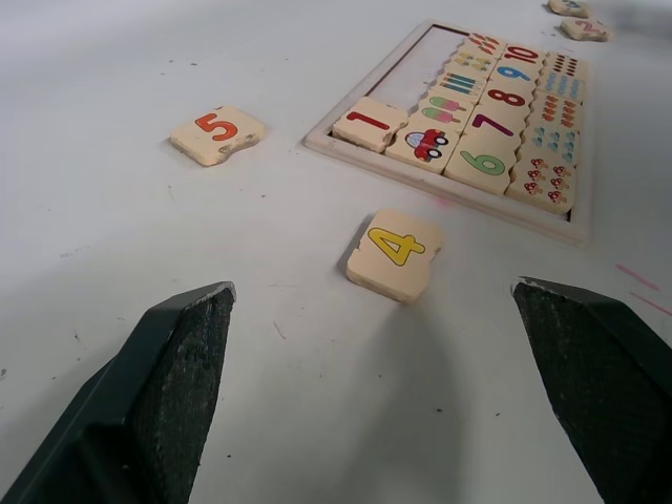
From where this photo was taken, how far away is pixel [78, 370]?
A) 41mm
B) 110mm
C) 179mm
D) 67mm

B

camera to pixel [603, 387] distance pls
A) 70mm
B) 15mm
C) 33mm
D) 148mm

A

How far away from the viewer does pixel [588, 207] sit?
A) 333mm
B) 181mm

B

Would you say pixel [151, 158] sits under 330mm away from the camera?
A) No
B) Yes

B

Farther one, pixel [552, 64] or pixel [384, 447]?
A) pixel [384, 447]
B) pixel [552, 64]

B

